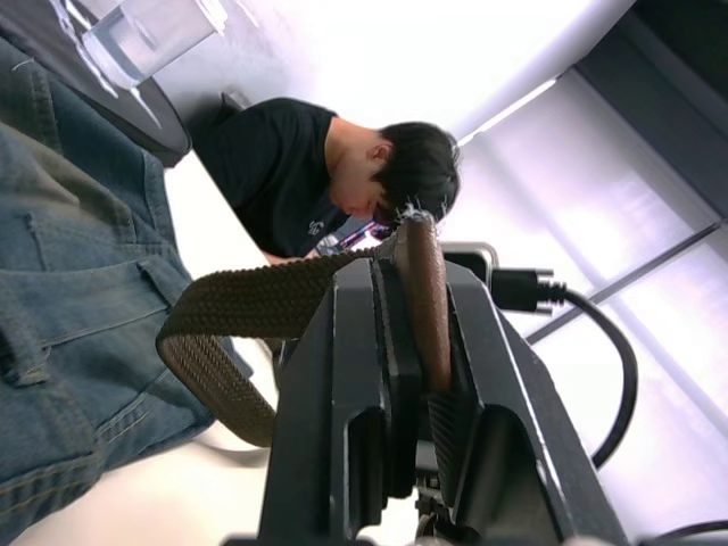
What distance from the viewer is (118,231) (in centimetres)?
30.7

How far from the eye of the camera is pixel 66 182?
0.271m

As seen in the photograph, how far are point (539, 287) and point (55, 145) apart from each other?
0.961 feet

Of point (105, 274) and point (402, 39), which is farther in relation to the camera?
point (402, 39)

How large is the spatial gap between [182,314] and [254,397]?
2.09 inches

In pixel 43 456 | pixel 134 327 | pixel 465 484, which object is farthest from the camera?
pixel 134 327

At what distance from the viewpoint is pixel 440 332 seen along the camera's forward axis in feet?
0.215

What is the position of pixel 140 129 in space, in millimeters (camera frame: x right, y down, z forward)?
(-190, -120, 383)

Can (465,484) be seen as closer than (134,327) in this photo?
Yes

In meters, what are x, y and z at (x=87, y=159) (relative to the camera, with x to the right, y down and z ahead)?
(-0.188, -0.075, 0.305)

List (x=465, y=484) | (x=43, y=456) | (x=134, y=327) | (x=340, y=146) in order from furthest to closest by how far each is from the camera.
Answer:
(x=340, y=146) → (x=134, y=327) → (x=43, y=456) → (x=465, y=484)

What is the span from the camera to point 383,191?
2.815 feet

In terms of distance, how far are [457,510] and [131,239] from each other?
0.311m

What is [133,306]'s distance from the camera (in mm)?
276

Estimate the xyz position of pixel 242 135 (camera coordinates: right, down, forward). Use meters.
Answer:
(-0.215, -0.239, 0.804)

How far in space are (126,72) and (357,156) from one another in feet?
1.681

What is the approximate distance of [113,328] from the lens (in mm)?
248

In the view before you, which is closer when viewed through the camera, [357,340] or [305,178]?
[357,340]

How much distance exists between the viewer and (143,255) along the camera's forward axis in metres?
0.324

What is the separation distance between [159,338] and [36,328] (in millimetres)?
77

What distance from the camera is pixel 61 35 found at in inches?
13.51

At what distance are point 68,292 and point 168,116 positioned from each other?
0.290 m

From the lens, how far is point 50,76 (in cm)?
26.8
